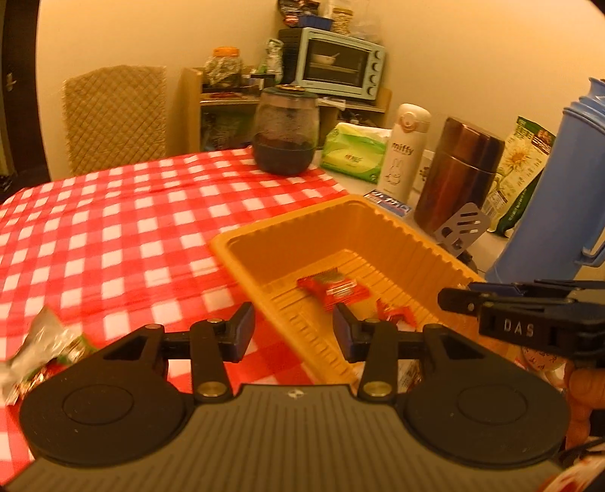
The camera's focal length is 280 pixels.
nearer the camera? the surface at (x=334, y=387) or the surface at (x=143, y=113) The surface at (x=334, y=387)
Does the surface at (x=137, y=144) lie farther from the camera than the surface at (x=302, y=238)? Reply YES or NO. YES
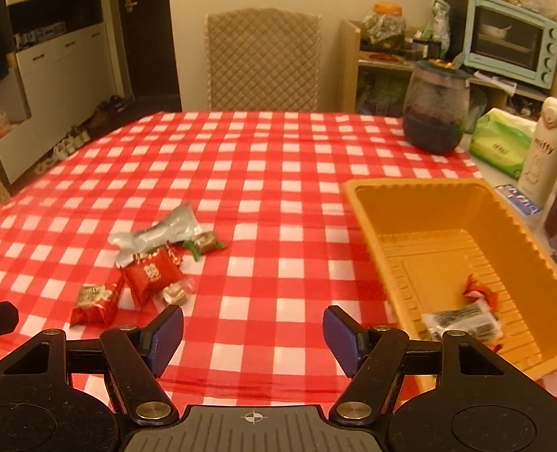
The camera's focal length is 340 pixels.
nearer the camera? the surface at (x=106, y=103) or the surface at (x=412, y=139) The surface at (x=412, y=139)
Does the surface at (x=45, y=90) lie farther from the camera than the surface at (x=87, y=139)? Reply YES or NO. NO
